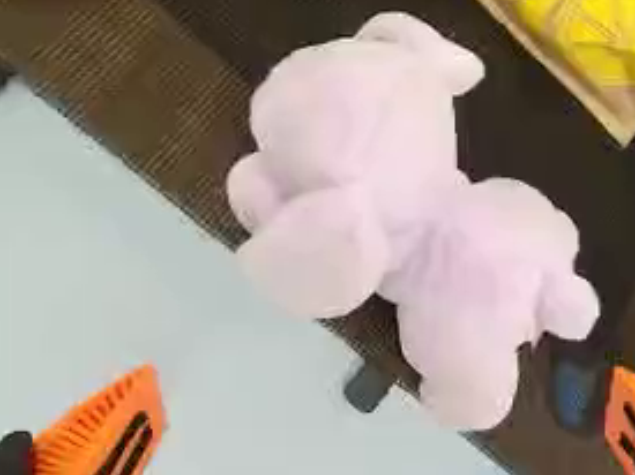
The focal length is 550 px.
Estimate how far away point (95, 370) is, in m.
0.914
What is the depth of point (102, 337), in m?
0.923
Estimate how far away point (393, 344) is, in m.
0.453
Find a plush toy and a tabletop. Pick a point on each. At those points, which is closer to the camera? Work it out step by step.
Plush toy: pixel (359, 132), depth ≈ 27.4 cm
Tabletop: pixel (178, 72), depth ≈ 41.9 cm
Comparison: 27.4 < 41.9
Closer to the camera: plush toy
